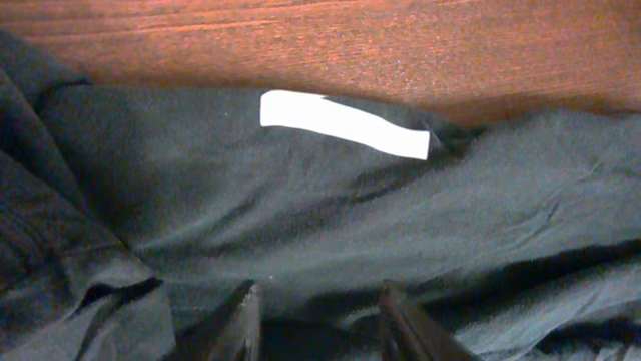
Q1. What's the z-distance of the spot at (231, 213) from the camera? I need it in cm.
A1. 15.6 cm

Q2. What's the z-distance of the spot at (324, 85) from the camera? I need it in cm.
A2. 16.3 cm

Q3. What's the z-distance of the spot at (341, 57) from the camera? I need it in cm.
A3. 16.4 cm

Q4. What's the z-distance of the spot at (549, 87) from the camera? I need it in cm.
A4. 19.4 cm

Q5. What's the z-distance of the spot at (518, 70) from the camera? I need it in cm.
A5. 18.8 cm

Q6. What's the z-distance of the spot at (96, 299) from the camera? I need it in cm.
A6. 14.3 cm

